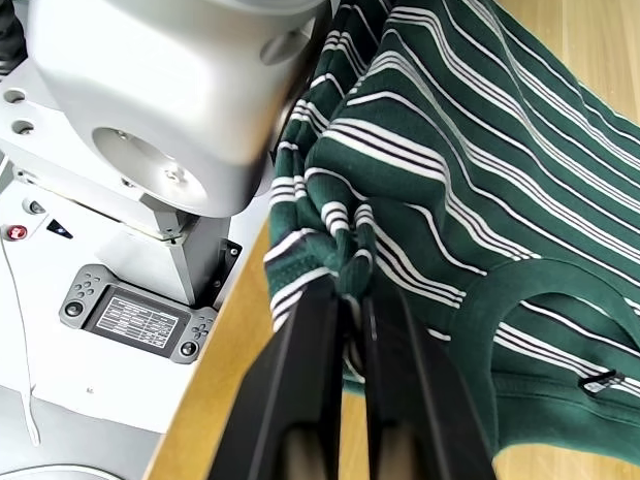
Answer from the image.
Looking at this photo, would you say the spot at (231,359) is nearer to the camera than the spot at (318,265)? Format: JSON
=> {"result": false}
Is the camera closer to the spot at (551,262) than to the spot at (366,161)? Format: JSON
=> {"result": false}
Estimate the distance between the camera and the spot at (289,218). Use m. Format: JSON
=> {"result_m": 0.104}
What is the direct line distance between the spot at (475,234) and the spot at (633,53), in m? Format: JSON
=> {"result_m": 0.383}
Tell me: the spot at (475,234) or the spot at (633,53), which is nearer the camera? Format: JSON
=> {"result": "spot at (475,234)"}
